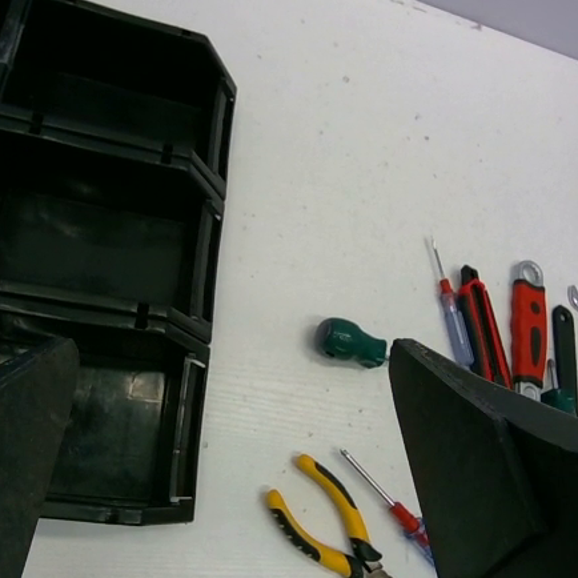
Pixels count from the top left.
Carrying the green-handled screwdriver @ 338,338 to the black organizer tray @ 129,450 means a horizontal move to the left in the frame.
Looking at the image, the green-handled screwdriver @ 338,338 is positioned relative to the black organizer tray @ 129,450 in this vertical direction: up.
